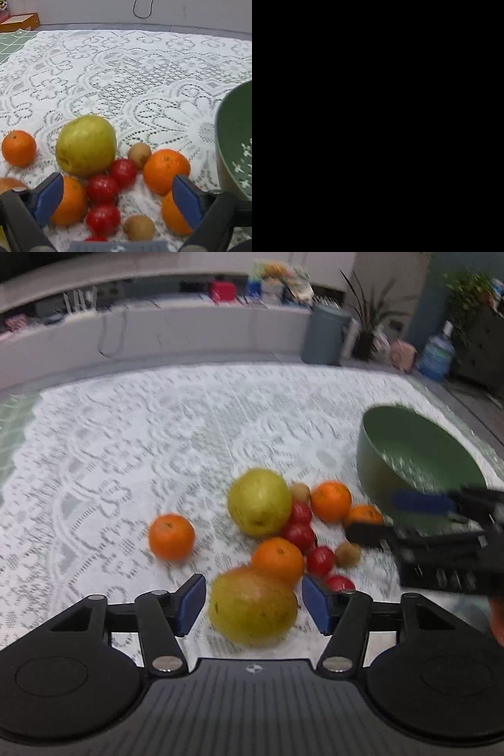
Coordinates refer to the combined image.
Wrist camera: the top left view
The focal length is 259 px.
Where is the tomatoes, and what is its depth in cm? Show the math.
Position in the image: (101, 188)
Edges: (86, 190), (120, 188)
Size in the image = √((120 - 86)² + (190 - 188)²) = 34 px
Actual size ≈ 3.2 cm
Depth = focal length · actual size / size in the image = 259 · 3.2 / 34 = 24.4 cm
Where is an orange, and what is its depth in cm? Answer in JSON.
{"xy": [69, 205], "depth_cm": 21.8}
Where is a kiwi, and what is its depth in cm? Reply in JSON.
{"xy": [138, 227], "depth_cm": 20.4}
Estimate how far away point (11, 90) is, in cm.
44.0
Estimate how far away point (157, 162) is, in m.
0.239
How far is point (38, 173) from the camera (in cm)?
28.8
